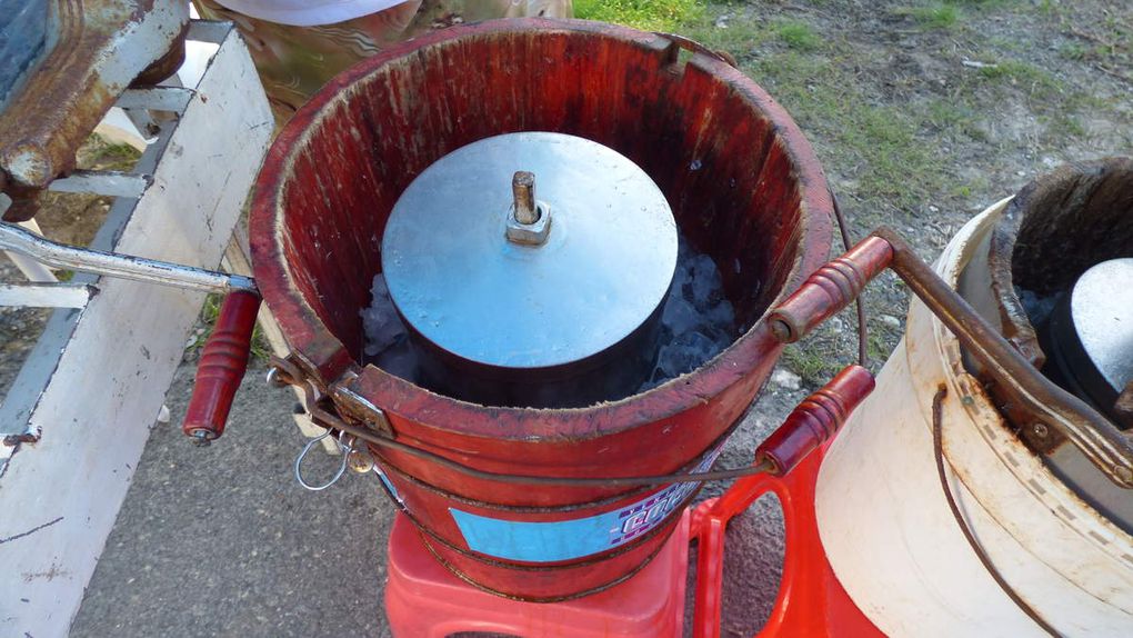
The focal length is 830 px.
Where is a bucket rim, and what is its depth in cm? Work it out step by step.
Location: (521, 417)
Endpoints: (253, 272), (825, 258)
Size in pixels = √((825 - 253)² + (272 - 258)²) = 572 px
Physical size ≈ 33.6 cm
Depth = focal length × physical size / size in pixels = 830 × 33.6 / 572 = 48.8 cm
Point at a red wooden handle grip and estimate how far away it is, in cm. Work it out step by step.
Location: (221, 366)
Endpoints: (199, 441), (246, 290)
Size in pixels = √((246 - 199)² + (441 - 290)²) = 158 px
Physical size ≈ 9.9 cm
Depth = focal length × physical size / size in pixels = 830 × 9.9 / 158 = 52.0 cm
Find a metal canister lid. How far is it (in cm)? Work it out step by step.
Location: (529, 250)
Endpoints: (382, 262), (674, 237)
Size in pixels = √((674 - 382)² + (262 - 237)²) = 293 px
Physical size ≈ 21.7 cm
Depth = focal length × physical size / size in pixels = 830 × 21.7 / 293 = 61.5 cm
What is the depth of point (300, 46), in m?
0.867
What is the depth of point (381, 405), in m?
0.467
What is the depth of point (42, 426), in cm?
50.4
